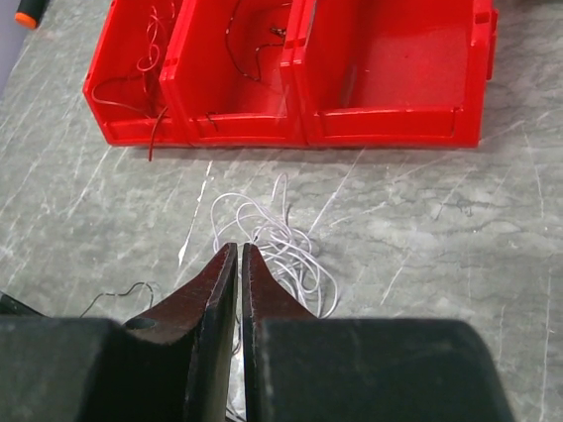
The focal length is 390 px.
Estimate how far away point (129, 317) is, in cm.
38.9
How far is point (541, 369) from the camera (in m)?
0.225
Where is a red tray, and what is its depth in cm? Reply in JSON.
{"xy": [388, 60], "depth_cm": 32.4}
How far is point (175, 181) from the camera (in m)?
0.409
